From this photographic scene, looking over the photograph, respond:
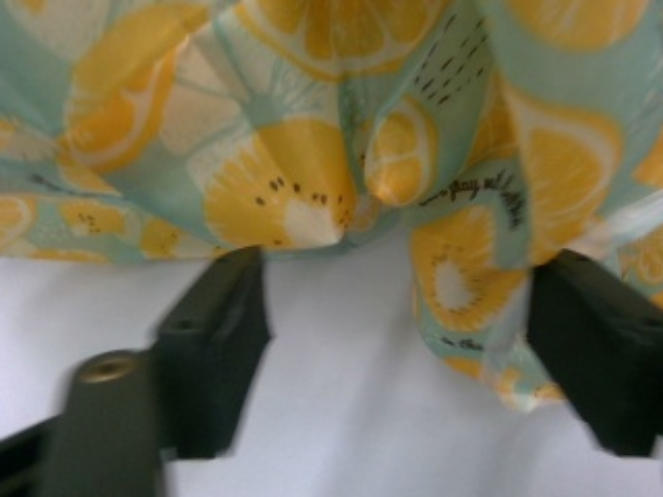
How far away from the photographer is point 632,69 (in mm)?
64

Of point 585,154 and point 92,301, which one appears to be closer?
point 585,154

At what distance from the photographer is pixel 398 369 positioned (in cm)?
22.5

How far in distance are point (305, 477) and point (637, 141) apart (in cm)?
19.5

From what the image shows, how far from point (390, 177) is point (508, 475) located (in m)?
0.176

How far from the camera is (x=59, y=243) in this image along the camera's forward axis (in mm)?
213

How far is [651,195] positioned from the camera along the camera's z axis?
91 millimetres

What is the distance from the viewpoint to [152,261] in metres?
0.252

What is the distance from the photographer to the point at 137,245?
0.744 feet

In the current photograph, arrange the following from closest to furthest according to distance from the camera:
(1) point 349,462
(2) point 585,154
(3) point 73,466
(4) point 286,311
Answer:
(3) point 73,466, (2) point 585,154, (1) point 349,462, (4) point 286,311

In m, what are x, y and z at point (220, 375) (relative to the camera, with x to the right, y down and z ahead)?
(-0.017, 0.020, 0.072)

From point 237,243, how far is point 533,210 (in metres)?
0.059

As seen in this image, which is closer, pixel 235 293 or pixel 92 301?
pixel 235 293

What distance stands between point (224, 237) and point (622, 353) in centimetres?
7.5

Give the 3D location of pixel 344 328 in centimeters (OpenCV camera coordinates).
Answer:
(0.7, 4.1, 23.3)

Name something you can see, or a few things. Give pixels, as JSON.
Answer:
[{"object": "cloth", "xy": [371, 174]}]

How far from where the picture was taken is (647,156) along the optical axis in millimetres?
82

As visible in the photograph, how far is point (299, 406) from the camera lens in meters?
0.221
